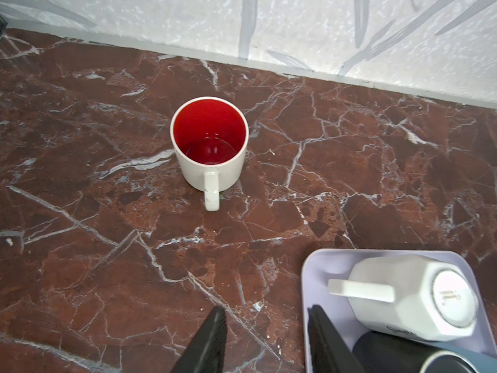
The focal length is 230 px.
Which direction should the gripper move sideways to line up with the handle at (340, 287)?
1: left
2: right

2: right

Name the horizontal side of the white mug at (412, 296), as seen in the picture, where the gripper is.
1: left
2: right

1: left

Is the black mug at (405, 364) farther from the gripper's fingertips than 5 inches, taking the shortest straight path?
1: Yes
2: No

1: Yes

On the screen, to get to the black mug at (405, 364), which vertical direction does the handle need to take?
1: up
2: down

2: down

